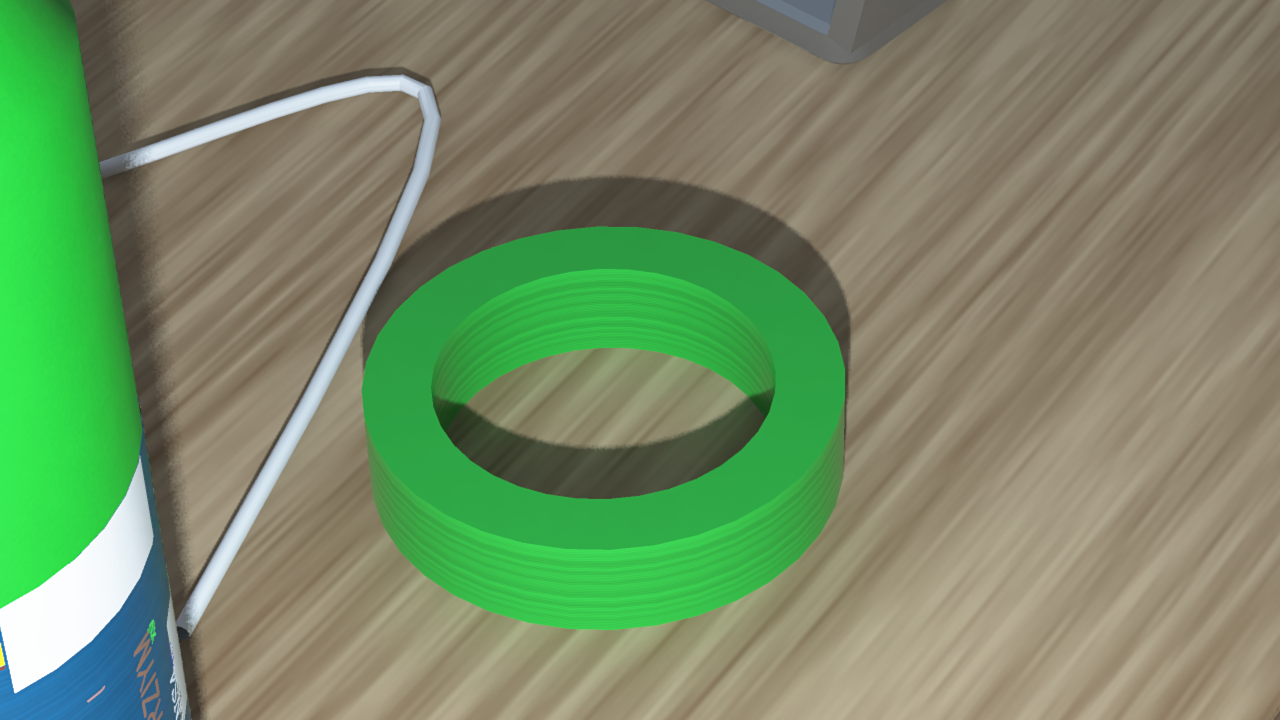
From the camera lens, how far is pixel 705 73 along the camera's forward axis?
88.2 centimetres

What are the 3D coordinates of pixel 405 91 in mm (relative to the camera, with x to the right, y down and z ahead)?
(-60, -68, 876)

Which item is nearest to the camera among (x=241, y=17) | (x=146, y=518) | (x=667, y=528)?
(x=146, y=518)

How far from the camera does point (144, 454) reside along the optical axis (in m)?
0.556

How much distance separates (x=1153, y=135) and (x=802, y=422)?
161mm

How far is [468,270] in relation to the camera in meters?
0.788

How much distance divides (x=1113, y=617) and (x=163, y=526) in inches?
8.23

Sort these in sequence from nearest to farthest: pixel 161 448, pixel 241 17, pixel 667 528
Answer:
pixel 667 528 → pixel 161 448 → pixel 241 17

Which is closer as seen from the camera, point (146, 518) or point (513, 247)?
point (146, 518)

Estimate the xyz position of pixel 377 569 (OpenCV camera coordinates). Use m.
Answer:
(-0.057, 0.046, 0.750)

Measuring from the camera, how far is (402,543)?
2.463 feet

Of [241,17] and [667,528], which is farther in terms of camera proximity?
[241,17]

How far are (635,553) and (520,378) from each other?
8.8cm

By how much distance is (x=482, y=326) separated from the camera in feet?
2.566

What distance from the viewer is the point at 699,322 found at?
2.588 feet

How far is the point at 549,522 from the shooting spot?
0.725 meters

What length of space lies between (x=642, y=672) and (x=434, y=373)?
0.286 feet

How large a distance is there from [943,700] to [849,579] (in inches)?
1.58

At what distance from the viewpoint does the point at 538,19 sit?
2.956ft

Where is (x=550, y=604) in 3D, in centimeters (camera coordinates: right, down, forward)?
(-1.9, 5.2, 73.1)

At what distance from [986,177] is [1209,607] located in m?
0.153

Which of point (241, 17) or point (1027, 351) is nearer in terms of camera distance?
point (1027, 351)

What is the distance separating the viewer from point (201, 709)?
0.720 m
